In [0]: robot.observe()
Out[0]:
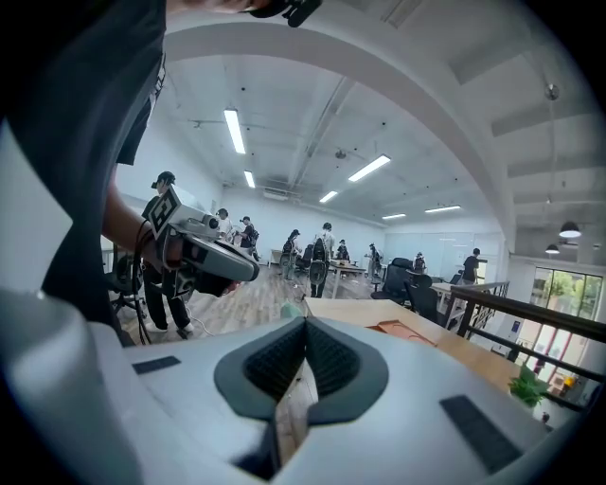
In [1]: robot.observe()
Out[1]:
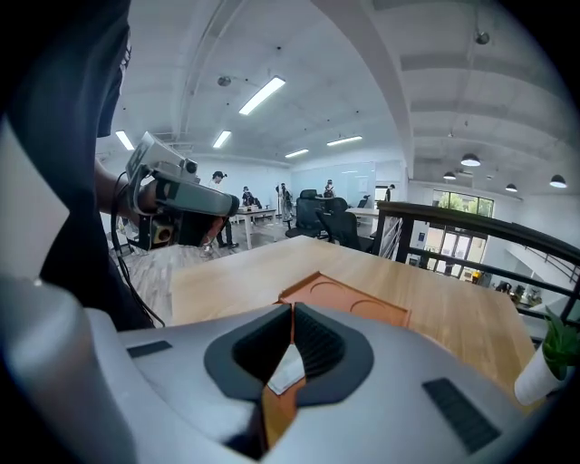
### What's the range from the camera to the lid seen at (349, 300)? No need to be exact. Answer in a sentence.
That's 0.3m.

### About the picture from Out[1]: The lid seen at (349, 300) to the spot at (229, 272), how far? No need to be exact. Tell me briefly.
Looks like 0.5m.

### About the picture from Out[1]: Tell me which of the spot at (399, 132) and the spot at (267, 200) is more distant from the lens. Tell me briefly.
The spot at (267, 200), I'd say.

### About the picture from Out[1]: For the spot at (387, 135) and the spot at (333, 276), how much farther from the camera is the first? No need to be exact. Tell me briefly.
Just about 3.1m.

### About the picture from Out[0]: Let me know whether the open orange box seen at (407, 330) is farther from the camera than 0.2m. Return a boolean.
True

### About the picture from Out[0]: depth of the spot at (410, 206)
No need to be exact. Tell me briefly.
Roughly 5.3m from the viewpoint.

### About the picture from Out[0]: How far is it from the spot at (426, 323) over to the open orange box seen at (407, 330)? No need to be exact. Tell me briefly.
Just about 0.4m.

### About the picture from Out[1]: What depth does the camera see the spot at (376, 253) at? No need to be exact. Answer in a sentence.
It's about 0.8m away.

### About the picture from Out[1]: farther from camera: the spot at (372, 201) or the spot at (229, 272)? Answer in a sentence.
I'd go with the spot at (372, 201).

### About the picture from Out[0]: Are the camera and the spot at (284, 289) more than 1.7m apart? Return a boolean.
True

